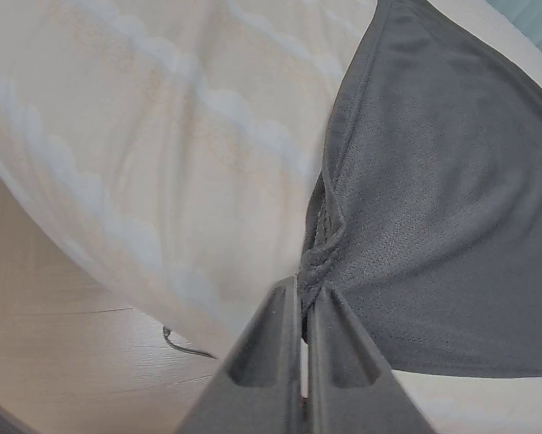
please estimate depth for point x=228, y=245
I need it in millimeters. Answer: 109 millimeters.
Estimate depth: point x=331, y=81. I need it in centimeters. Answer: 14.6 centimeters.
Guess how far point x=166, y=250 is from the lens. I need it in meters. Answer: 0.106 meters.
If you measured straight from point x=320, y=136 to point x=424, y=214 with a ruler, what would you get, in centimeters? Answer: 6.9 centimeters.
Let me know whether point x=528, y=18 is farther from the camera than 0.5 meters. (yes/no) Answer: Yes.
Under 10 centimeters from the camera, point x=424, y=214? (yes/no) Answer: No.
